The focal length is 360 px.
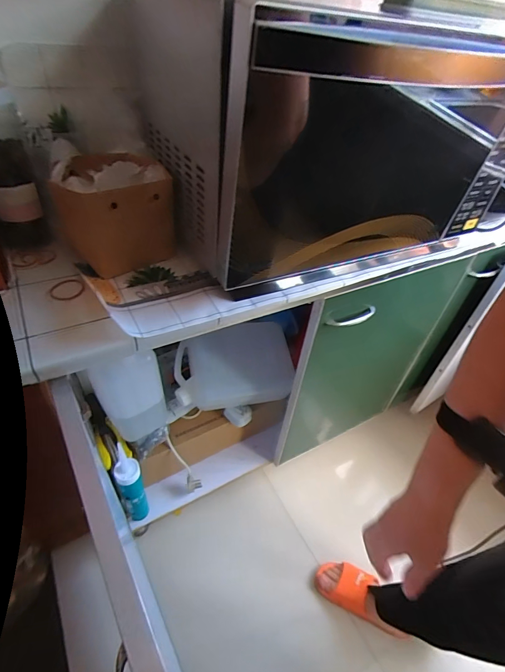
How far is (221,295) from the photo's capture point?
48.8cm

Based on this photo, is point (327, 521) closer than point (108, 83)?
No

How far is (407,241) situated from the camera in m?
0.564

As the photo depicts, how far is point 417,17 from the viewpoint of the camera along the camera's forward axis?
38.2 cm

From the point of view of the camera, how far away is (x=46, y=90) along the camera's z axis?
509 millimetres

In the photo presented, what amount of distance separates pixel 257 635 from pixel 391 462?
579 mm

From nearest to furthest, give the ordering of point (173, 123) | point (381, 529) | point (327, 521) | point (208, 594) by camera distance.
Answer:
point (381, 529)
point (173, 123)
point (208, 594)
point (327, 521)

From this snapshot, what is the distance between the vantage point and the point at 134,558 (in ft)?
2.497

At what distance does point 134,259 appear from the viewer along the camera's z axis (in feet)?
1.680

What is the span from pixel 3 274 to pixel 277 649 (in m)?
0.935

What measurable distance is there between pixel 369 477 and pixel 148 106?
1074 millimetres

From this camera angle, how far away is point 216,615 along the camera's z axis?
830 millimetres

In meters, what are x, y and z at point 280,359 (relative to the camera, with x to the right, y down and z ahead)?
(0.066, 0.056, 0.839)

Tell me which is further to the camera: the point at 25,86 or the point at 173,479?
the point at 173,479

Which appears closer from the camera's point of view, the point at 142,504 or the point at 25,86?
the point at 25,86

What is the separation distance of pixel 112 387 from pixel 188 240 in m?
0.370

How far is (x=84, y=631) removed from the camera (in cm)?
82.9

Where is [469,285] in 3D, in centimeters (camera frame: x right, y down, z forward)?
(49.7, -11.5, 81.9)

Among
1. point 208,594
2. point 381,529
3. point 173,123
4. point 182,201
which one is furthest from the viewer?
point 208,594

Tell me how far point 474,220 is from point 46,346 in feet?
2.233

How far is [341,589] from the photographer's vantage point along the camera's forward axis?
2.787ft

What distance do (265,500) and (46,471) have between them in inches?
22.77

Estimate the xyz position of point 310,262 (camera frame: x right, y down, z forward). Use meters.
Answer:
(0.080, -0.101, 0.494)
